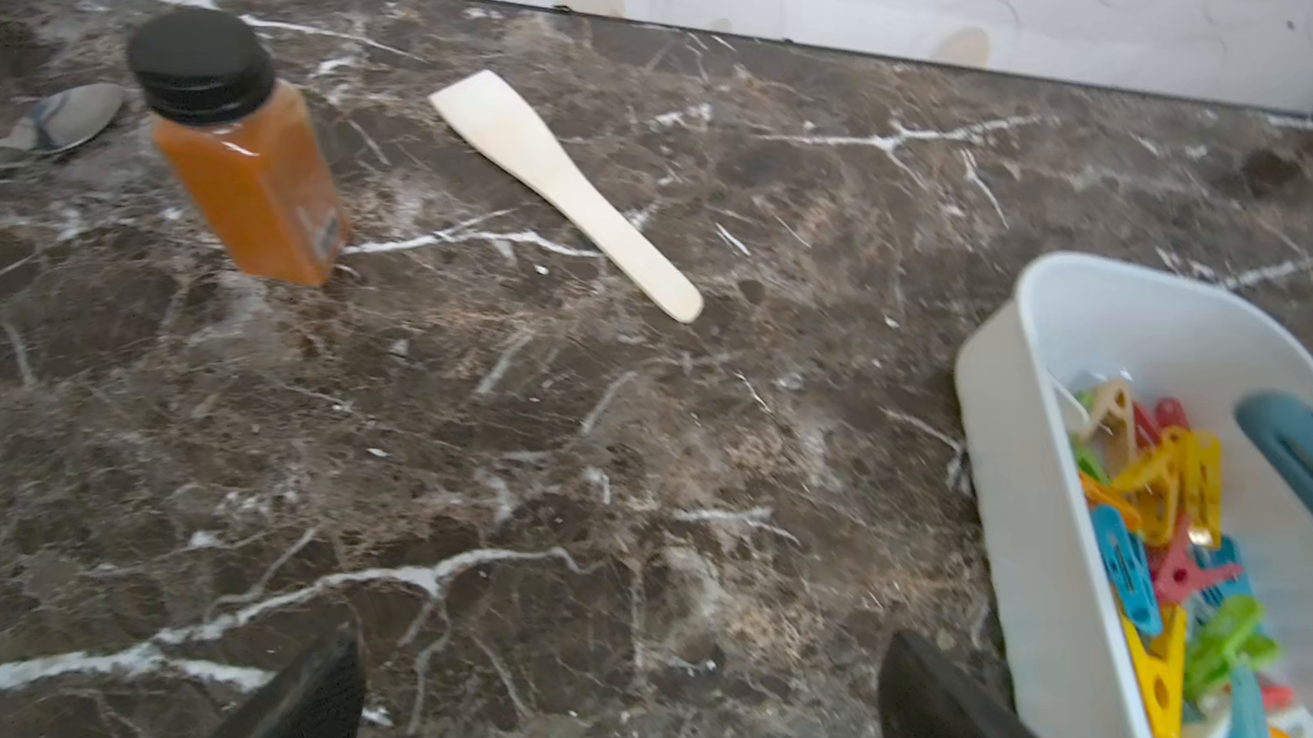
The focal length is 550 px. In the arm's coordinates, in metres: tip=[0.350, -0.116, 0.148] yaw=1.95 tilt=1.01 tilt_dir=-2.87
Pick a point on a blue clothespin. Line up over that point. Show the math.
Blue clothespin: at (1123, 555)
Going straight down, the gripper lands at: (558, 681)
Gap right in the picture ≈ 0.247 m
Gap up in the picture ≈ 0.045 m
Picture right, in the arm's axes = (cos(yaw), sin(yaw)) = (cos(1.95), sin(1.95)) = (-0.370, 0.929)
Picture up, in the arm's axes = (-sin(yaw), cos(yaw)) = (-0.929, -0.370)
Move = gap right * picture right + gap up * picture up = 0.247 * (-0.370, 0.929) + 0.045 * (-0.929, -0.370) = (-0.133, 0.213) m
New position = tip + move = (0.350, -0.116) + (-0.133, 0.213) = (0.217, 0.097) m
Distance to move = sqrt((-0.133)^2 + 0.213^2) = 0.251 m
Lined up to begin with (within 0.02 m)? 0.251 >= 0.02, so no
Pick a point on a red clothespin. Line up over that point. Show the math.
Red clothespin: at (1183, 579)
Going straight down, the gripper lands at: (558, 681)
Gap right in the picture ≈ 0.281 m
Gap up in the picture ≈ 0.037 m
Picture right, in the arm's axes = (cos(yaw), sin(yaw)) = (cos(1.95), sin(1.95)) = (-0.370, 0.929)
Picture up, in the arm's axes = (-sin(yaw), cos(yaw)) = (-0.929, -0.370)
Move = gap right * picture right + gap up * picture up = 0.281 * (-0.370, 0.929) + 0.037 * (-0.929, -0.370) = (-0.138, 0.247) m
New position = tip + move = (0.350, -0.116) + (-0.138, 0.247) = (0.212, 0.131) m
Distance to move = sqrt((-0.138)^2 + 0.247^2) = 0.283 m
Lined up to begin with (within 0.02 m)? 0.283 >= 0.02, so no
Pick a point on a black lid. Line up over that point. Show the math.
Black lid: at (199, 62)
Going straight down, the gripper lands at: (558, 681)
Gap right in the picture ≈ -0.140 m
Gap up in the picture ≈ 0.172 m
Picture right, in the arm's axes = (cos(yaw), sin(yaw)) = (cos(1.95), sin(1.95)) = (-0.370, 0.929)
Picture up, in the arm's axes = (-sin(yaw), cos(yaw)) = (-0.929, -0.370)
Move = gap right * picture right + gap up * picture up = -0.140 * (-0.370, 0.929) + 0.172 * (-0.929, -0.370) = (-0.108, -0.194) m
New position = tip + move = (0.350, -0.116) + (-0.108, -0.194) = (0.242, -0.310) m
Distance to move = sqrt((-0.108)^2 + (-0.194)^2) = 0.222 m
Lined up to begin with (within 0.02 m)? 0.222 >= 0.02, so no
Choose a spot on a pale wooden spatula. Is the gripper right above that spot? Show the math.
Pale wooden spatula: at (491, 117)
Going straight down, the gripper lands at: (558, 681)
Gap right in the picture ≈ -0.058 m
Gap up in the picture ≈ 0.288 m
Picture right, in the arm's axes = (cos(yaw), sin(yaw)) = (cos(1.95), sin(1.95)) = (-0.370, 0.929)
Picture up, in the arm's axes = (-sin(yaw), cos(yaw)) = (-0.929, -0.370)
Move = gap right * picture right + gap up * picture up = -0.058 * (-0.370, 0.929) + 0.288 * (-0.929, -0.370) = (-0.246, -0.160) m
New position = tip + move = (0.350, -0.116) + (-0.246, -0.160) = (0.104, -0.276) m
Distance to move = sqrt((-0.246)^2 + (-0.160)^2) = 0.293 m
Lined up (within 0.02 m)? 0.293 >= 0.02, so no
